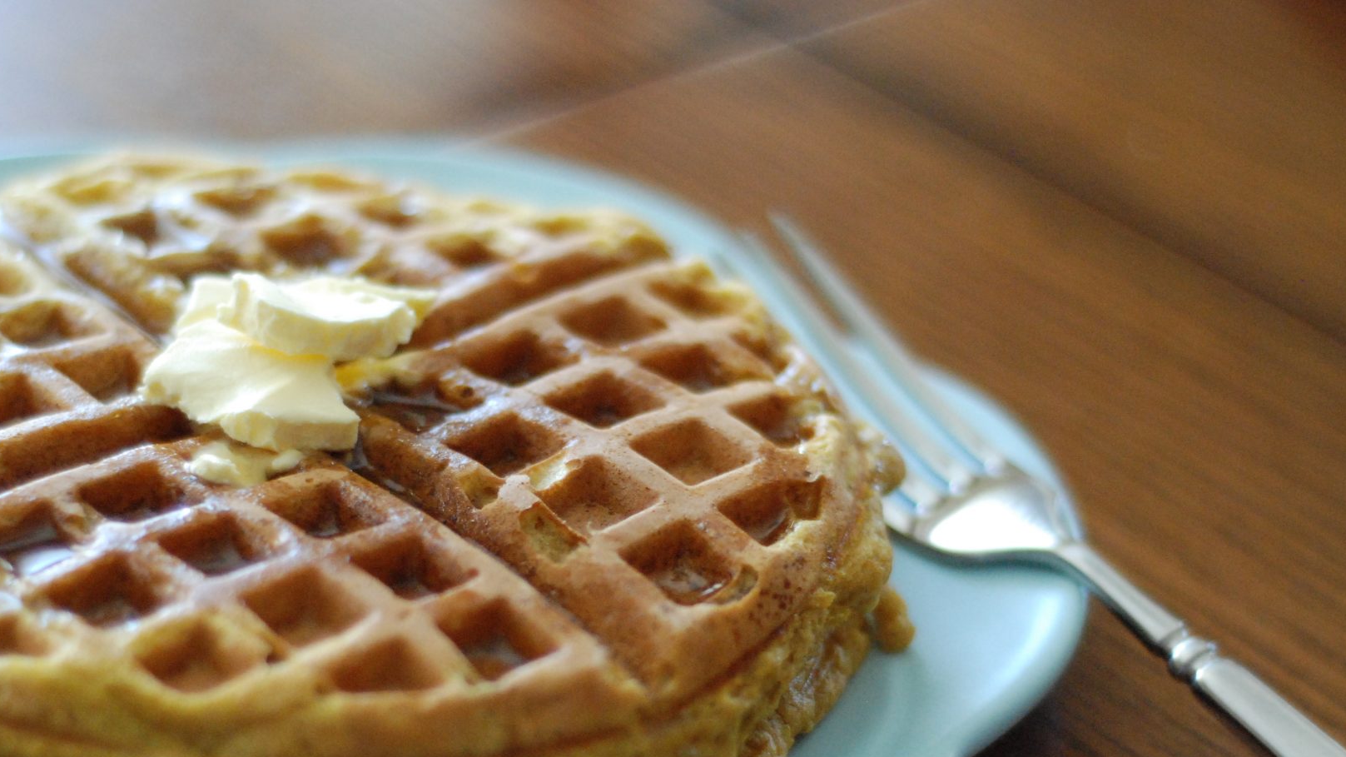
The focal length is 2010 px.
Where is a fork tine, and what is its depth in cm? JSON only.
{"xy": [865, 387], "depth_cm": 29.2}
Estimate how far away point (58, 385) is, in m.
0.242
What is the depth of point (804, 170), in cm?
36.8
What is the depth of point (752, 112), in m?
0.385
